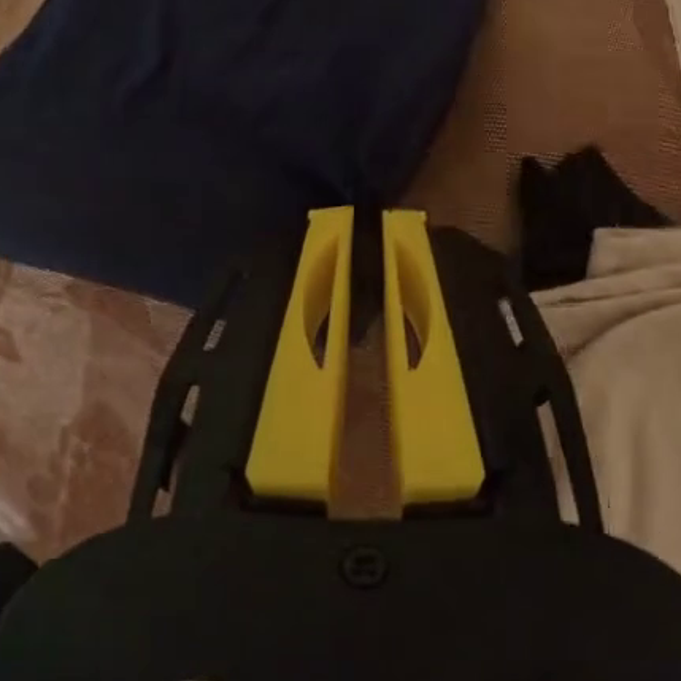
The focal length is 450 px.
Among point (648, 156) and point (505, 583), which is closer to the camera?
point (505, 583)

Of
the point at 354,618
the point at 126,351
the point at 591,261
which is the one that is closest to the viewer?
the point at 354,618

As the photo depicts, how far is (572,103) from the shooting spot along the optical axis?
231 millimetres

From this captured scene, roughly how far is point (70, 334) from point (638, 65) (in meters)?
0.52

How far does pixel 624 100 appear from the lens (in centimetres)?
21.8

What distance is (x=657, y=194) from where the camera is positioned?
0.712 ft

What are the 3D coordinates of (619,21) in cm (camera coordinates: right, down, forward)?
(19.6, -20.6, 21.4)

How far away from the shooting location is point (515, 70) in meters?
0.24

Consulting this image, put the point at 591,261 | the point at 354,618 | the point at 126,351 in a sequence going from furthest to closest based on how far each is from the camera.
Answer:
the point at 126,351 > the point at 591,261 > the point at 354,618

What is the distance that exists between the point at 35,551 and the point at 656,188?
0.62 m

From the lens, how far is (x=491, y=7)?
24.3 cm

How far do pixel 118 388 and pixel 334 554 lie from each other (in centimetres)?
36.0

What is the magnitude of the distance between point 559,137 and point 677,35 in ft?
0.41

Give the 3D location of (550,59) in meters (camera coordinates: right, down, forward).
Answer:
(0.141, -0.178, 0.233)

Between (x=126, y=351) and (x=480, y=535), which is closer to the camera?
(x=480, y=535)

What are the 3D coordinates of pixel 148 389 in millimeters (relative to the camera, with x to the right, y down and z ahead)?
(-155, 45, 351)

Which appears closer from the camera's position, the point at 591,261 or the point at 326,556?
the point at 326,556

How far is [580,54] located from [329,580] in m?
0.32

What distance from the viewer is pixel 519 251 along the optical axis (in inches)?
9.58

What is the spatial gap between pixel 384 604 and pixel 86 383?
0.40 meters

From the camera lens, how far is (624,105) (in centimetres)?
21.9

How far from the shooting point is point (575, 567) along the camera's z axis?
52 millimetres

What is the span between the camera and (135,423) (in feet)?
1.16
